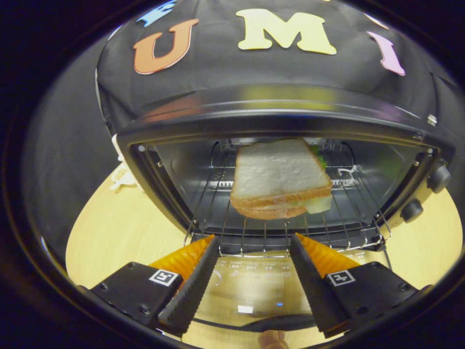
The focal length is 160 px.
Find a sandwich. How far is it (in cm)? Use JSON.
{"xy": [281, 189], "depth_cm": 14.8}
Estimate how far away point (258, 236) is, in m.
0.180
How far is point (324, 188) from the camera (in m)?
0.143
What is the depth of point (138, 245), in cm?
19.4
